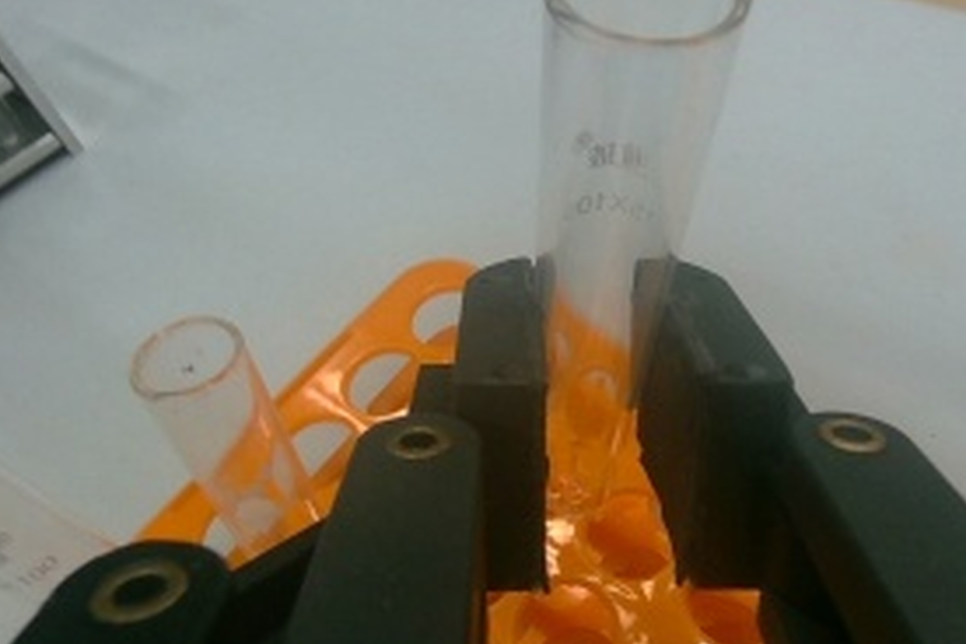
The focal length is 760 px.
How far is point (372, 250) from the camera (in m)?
0.27
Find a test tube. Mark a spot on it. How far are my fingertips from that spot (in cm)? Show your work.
Where the fingertips would meet: at (594, 376), depth ≈ 11.2 cm
Test tube: at (197, 379), depth ≈ 10.3 cm
Forward = object depth - fingertip depth = 10.3 - 11.2 = -0.9 cm
Right of the fingertips ≈ -5.5 cm
Down from the fingertips ≈ 0.0 cm
Straight-line distance = √(forward² + right² + down²) = √((-0.9)² + (-5.5)² + 0.0²) = 5.6 cm
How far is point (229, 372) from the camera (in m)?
0.10
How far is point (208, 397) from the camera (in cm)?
10.0
